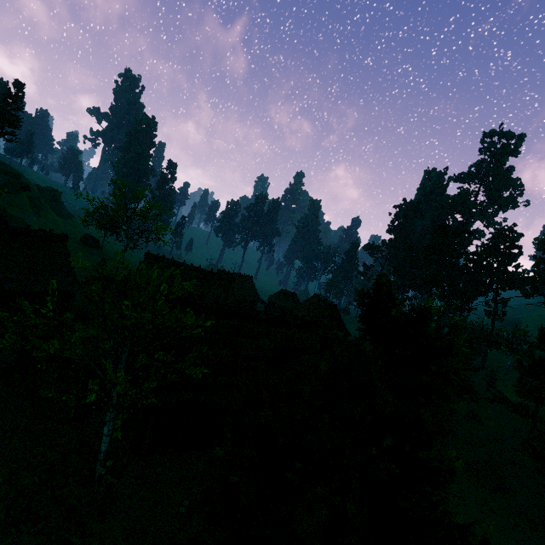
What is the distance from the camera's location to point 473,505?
62.2 feet

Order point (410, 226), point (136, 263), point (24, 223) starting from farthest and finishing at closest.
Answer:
point (410, 226) > point (136, 263) > point (24, 223)

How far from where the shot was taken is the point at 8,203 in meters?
52.3

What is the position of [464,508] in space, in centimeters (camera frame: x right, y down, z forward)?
(1293, 1591, 1834)

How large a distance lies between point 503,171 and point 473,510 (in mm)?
82702

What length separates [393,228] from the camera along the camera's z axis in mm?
74438

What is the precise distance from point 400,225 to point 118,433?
77926 mm

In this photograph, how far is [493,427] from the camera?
34.5 metres

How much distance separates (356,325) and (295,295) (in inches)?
952

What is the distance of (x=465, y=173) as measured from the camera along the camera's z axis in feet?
248

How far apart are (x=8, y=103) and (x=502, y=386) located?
105 metres

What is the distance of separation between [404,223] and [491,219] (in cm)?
2240

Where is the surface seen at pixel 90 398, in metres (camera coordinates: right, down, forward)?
(-5.34, 3.69, 8.01)

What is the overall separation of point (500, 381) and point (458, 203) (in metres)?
42.4

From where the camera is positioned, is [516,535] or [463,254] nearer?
[516,535]

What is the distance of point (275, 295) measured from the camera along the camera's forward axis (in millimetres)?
63719

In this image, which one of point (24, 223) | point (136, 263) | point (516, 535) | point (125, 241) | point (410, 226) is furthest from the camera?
point (410, 226)

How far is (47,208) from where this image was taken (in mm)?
62062

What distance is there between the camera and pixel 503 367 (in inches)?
2281

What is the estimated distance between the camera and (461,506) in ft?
60.8

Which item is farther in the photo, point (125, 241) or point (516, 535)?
point (125, 241)

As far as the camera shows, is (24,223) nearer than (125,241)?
No

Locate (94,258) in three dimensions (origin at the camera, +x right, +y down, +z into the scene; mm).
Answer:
(-36356, -2863, 55531)
